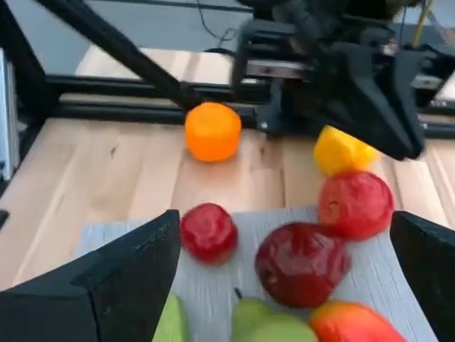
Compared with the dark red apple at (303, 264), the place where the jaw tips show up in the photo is higher.
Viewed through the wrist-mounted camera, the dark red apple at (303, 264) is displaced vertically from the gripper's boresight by 0.123 meters down.
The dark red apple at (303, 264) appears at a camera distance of 0.282 meters.
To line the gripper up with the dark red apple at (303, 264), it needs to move 0.025 meters to the right.
